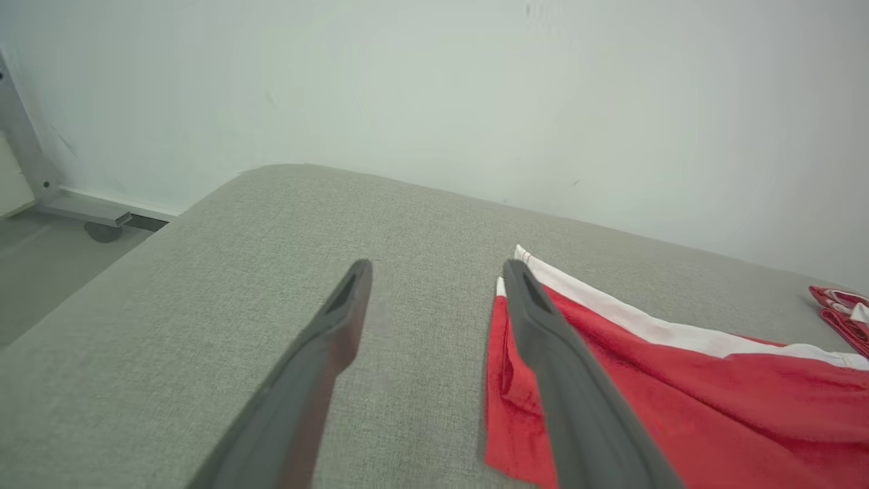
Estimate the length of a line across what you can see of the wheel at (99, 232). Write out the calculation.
Physical size ~ 7.0 cm
Edges: (86, 230), (119, 236)
Size in the image = sqrt((119 - 86)**2 + (236 - 230)**2) = 34 px
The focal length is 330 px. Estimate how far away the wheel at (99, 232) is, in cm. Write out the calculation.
Distance from the camera = focal length * physical size / size in the image = 330 * 7.0 / 34 = 67.9 cm
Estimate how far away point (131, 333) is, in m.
0.203
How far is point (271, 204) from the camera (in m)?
0.344
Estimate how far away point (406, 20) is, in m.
0.490
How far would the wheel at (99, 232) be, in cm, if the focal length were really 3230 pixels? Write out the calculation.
Distance from the camera = focal length * physical size / size in the image = 3230 * 7.0 / 34 = 665.0 cm
